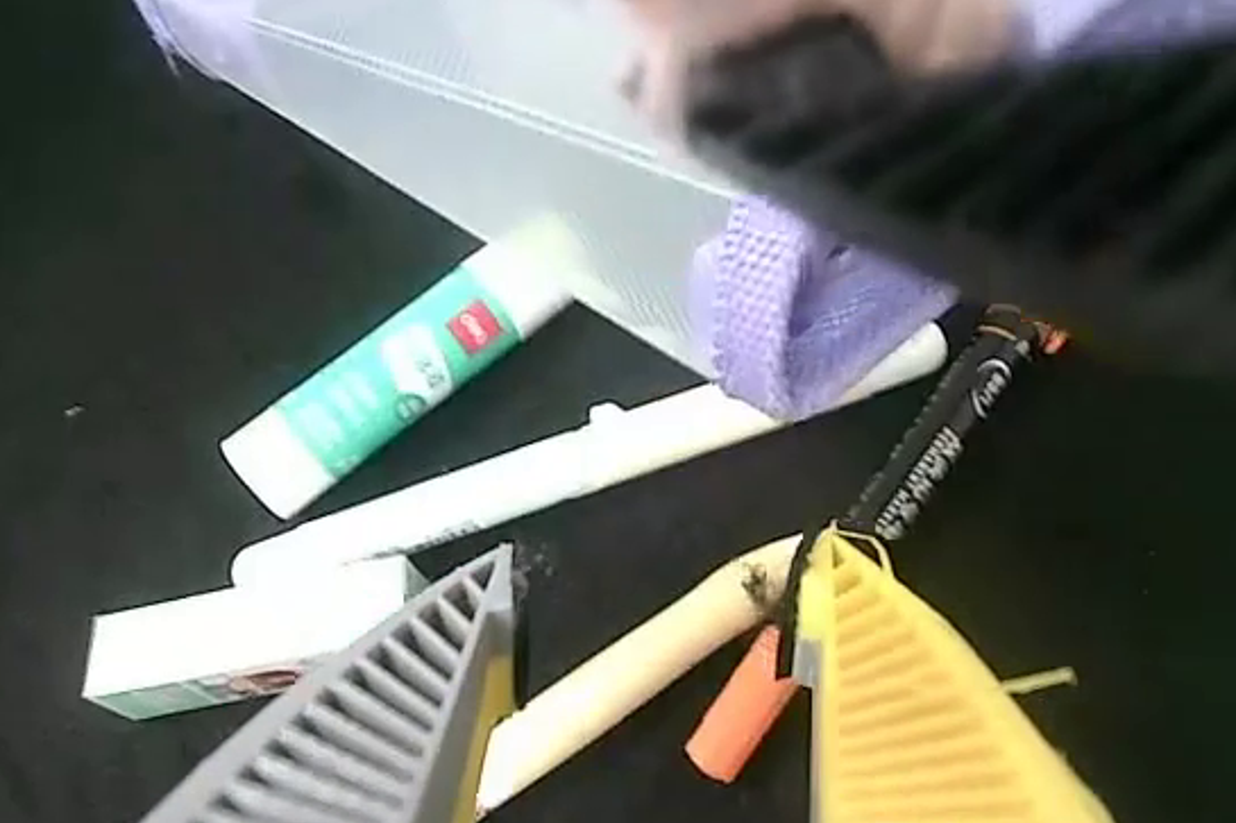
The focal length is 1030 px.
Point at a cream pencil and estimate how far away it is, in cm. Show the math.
Pixel: (636, 663)
Edges: (615, 645), (652, 697)
Apparent size = sqrt((652 - 615)^2 + (697 - 645)^2) = 64 px
Physical size ≈ 1.1 cm
Depth = focal length * physical size / apparent size = 1030 * 1.1 / 64 = 17.7 cm
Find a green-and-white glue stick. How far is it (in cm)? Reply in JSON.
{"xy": [395, 366], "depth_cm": 23.0}
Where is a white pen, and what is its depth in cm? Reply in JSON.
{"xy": [590, 463], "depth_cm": 21.4}
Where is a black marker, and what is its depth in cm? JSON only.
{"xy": [942, 445], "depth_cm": 20.2}
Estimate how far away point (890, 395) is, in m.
0.218
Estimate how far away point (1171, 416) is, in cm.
20.2
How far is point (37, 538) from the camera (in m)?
0.248
